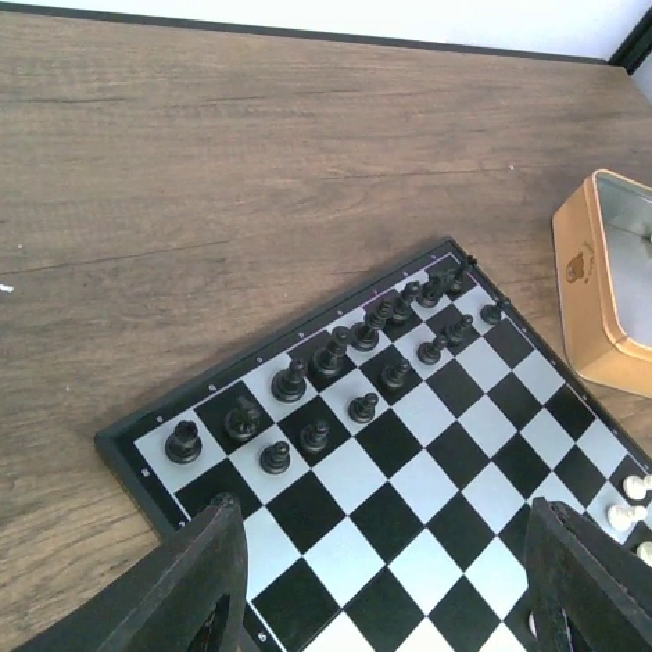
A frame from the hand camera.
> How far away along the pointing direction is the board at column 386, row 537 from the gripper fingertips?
The approach-axis offset between the TCP and the board at column 386, row 537 is 147 mm.
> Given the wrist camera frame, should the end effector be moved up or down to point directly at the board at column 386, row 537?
To be aimed dead at the board at column 386, row 537, I should move in my camera view down.
